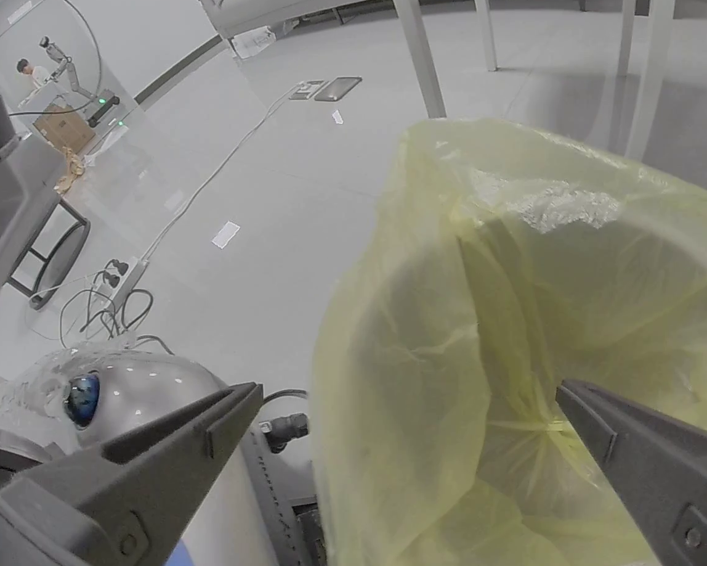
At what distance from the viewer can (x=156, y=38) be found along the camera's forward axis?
98.15 inches

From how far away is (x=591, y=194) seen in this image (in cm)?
11.7

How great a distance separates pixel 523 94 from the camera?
573 millimetres

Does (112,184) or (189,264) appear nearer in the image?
(189,264)

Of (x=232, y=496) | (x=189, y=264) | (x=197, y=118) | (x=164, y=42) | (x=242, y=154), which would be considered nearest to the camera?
(x=232, y=496)

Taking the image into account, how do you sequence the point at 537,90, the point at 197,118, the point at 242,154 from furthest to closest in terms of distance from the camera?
1. the point at 197,118
2. the point at 242,154
3. the point at 537,90

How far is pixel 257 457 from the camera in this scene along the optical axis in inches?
8.92

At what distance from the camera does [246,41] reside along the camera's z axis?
2.10 meters

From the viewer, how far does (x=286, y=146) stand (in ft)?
2.77

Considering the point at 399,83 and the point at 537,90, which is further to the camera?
the point at 399,83

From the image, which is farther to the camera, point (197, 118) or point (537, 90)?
point (197, 118)

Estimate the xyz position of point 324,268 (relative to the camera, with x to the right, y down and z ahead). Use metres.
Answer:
(-0.049, -0.024, 0.553)

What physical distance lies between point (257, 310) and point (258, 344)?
6.7 cm

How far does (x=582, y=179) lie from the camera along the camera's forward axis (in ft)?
0.39

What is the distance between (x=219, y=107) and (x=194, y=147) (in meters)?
0.34

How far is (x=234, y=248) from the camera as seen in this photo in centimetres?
69.3

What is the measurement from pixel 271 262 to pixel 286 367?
21.8 cm

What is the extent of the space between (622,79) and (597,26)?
379mm

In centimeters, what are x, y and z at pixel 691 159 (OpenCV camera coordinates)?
(56.6, -18.6, 32.7)

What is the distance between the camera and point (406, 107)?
0.72 m

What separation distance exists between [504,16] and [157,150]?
1660mm

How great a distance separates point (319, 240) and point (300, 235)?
52 millimetres

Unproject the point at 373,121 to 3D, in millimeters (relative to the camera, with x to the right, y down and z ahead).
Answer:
(42, -404, 740)
